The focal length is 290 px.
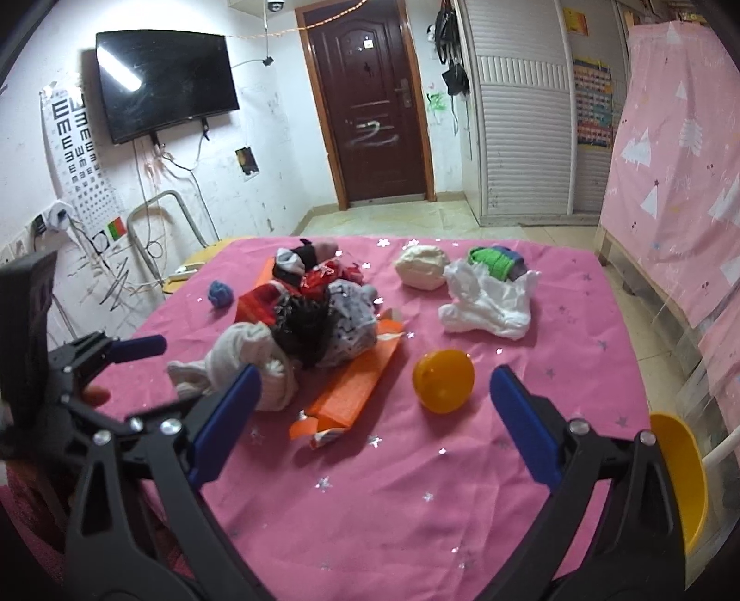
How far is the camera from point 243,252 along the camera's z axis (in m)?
0.430

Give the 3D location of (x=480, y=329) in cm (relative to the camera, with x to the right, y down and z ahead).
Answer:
(8.8, 3.2, 22.6)

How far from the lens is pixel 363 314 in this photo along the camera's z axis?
192 mm

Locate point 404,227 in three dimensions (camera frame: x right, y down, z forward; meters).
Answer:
(0.229, -0.493, 2.145)

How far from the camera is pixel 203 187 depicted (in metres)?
1.222

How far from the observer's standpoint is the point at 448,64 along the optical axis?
4.715ft

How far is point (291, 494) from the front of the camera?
138 millimetres

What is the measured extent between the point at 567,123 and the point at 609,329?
1.996m

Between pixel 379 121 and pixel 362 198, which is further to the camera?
pixel 362 198

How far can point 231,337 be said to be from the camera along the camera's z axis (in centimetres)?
15.9

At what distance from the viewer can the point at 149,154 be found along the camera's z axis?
2.728ft

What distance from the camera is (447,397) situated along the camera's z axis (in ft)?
0.534

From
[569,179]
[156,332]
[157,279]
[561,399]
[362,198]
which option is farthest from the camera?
[362,198]

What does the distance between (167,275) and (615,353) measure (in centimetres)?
136.3

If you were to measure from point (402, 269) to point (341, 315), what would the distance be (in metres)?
0.105

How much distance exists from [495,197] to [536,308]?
1855 millimetres

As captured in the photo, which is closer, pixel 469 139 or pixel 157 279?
pixel 157 279

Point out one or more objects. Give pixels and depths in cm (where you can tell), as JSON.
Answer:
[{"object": "pink starred table", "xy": [416, 486], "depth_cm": 13.3}, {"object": "pink curtain", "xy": [685, 162]}, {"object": "knotted grey knit cloth", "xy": [241, 361]}, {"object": "door", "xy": [370, 107], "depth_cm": 207.8}]
